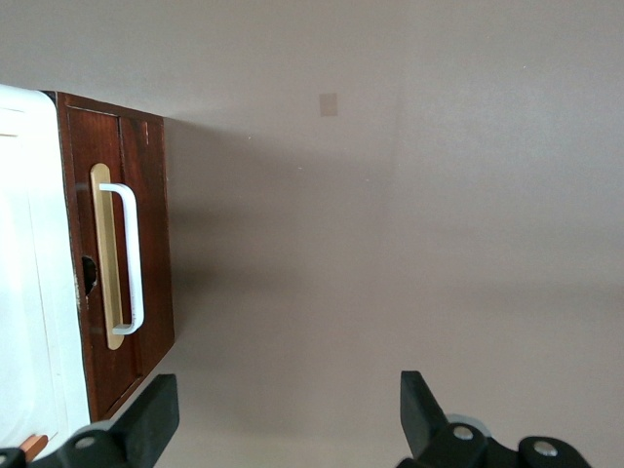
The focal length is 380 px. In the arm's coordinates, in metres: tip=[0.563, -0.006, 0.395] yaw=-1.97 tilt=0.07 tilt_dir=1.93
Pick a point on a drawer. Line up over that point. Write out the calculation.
Drawer: pixel (147, 195)
Where the gripper would land: (319, 217)
Offset right in the picture ~ -0.222 m
Offset up in the picture ~ 0.038 m
Picture right, in the arm's axes = (cos(yaw), sin(yaw)) = (cos(-1.97), sin(-1.97)) = (-0.389, -0.921)
Picture up, in the arm's axes = (-sin(yaw), cos(yaw)) = (0.921, -0.389)
Move = offset right * picture right + offset up * picture up = -0.222 * (-0.389, -0.921) + 0.038 * (0.921, -0.389) = (0.121, 0.190) m
New position = tip + move = (0.563, -0.006) + (0.121, 0.190) = (0.684, 0.184) m
Distance to move = sqrt(0.121**2 + 0.190**2) = 0.225 m
Lined up before the move (within 0.02 m)? 0.225 >= 0.02, so no
